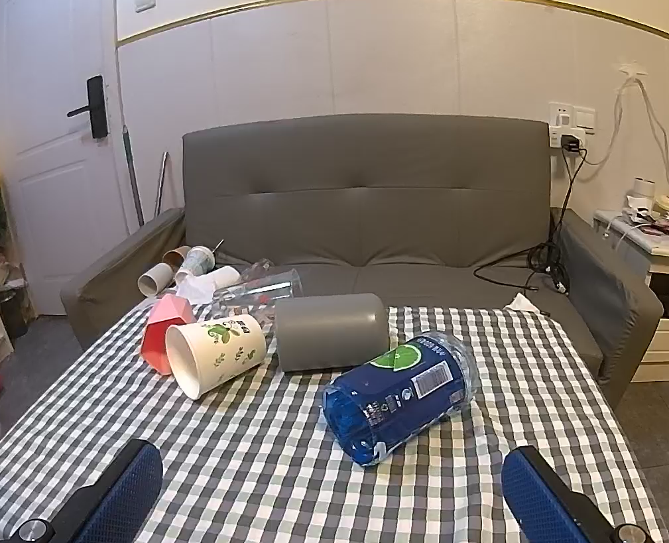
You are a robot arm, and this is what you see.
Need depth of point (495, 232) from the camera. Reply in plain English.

Roughly 113.7 cm.

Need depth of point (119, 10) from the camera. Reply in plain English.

Roughly 117.3 cm.

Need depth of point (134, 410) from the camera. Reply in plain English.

Roughly 34.0 cm.

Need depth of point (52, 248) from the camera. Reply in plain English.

Roughly 159.6 cm.

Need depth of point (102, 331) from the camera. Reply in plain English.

Roughly 91.5 cm.

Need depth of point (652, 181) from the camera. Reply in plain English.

Roughly 106.5 cm.

